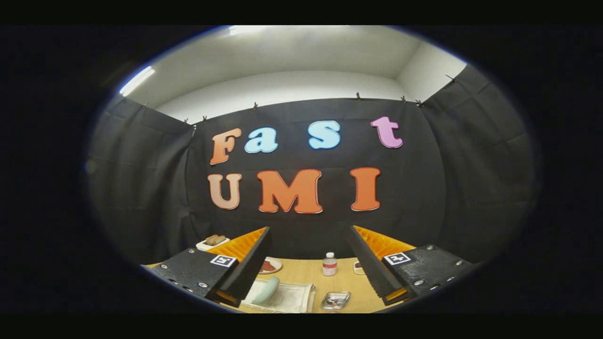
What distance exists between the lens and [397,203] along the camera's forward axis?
0.644 meters

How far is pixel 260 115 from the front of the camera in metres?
0.848

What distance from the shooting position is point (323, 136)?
0.763 metres

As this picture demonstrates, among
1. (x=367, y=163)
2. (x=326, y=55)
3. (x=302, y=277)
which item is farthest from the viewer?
(x=326, y=55)

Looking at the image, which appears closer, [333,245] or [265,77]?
[333,245]

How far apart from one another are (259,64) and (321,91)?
2.738 ft

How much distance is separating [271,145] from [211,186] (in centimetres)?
56.0

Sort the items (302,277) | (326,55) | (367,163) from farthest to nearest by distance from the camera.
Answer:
(326,55) → (367,163) → (302,277)

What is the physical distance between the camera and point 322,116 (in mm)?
789

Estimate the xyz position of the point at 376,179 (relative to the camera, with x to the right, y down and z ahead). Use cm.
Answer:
(44.9, 7.3, 68.5)

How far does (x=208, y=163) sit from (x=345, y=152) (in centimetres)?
99.8

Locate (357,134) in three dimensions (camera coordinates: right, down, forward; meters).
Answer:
(0.347, -0.203, 0.741)

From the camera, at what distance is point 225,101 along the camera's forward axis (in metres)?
1.143

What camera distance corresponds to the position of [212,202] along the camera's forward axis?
79.6 cm

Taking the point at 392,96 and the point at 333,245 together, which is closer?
the point at 333,245

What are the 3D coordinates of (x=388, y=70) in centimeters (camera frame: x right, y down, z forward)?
(120.8, -135.5, 118.4)

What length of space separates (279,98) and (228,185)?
0.915 m

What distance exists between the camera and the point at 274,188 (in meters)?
0.748

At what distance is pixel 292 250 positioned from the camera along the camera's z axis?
2.220 feet

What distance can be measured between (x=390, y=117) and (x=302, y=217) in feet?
2.994

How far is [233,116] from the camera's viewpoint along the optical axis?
0.885 m

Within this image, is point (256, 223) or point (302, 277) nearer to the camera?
point (302, 277)

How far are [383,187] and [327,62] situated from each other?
1.496 meters
